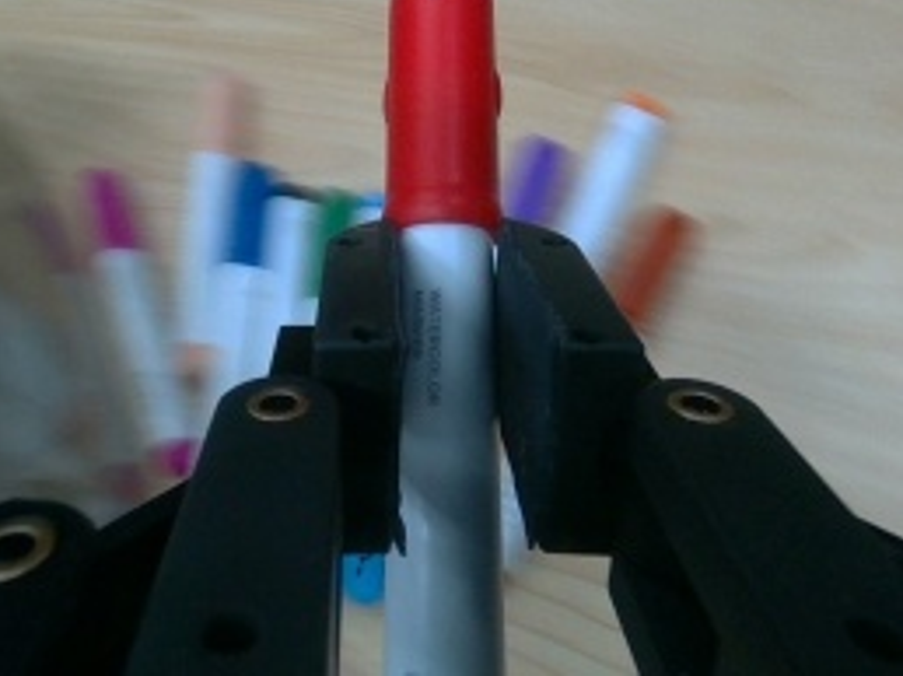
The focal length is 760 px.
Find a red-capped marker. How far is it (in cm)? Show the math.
Position in the image: (439, 99)
Edges: (386, 89), (498, 89)
Span in pixels = 498 − 386 = 112 px
Physical span ≈ 1.8 cm
Depth = focal length × physical span ÷ span in pixels = 760 × 1.8 ÷ 112 = 12.2 cm
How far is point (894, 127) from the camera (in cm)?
26.0
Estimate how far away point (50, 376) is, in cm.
28.3
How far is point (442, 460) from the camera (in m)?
0.092
